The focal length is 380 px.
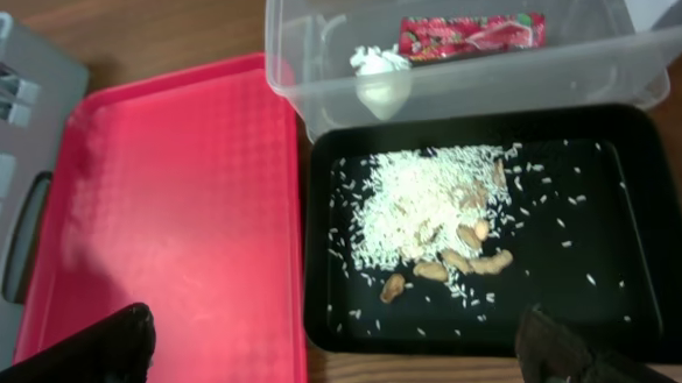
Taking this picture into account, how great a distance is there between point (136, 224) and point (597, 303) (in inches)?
16.77

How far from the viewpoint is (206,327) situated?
34.3cm

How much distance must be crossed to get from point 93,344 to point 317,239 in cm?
25.7

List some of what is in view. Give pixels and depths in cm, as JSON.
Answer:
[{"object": "black tray", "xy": [653, 325], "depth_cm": 27.3}, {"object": "rice-like crumbs", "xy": [414, 203], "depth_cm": 33.6}]

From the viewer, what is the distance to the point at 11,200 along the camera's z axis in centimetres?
39.3

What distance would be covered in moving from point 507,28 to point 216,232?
34.6 centimetres

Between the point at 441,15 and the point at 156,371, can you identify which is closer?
the point at 156,371

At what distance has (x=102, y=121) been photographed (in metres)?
0.459

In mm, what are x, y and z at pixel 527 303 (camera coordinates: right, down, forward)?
(144, 86, 294)

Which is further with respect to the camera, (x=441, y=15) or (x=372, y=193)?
(x=441, y=15)

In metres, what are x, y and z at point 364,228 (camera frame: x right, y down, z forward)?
(0.021, 0.033, 0.342)

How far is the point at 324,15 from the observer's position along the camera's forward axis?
42.3 cm

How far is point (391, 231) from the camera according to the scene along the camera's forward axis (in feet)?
1.097

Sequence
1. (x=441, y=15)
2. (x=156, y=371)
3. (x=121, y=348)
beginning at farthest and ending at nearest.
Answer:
(x=441, y=15) > (x=156, y=371) > (x=121, y=348)

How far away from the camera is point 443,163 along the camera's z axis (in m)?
0.345

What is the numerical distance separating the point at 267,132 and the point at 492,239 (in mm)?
243

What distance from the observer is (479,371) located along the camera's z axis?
0.288 m

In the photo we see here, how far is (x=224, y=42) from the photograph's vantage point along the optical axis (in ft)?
1.512
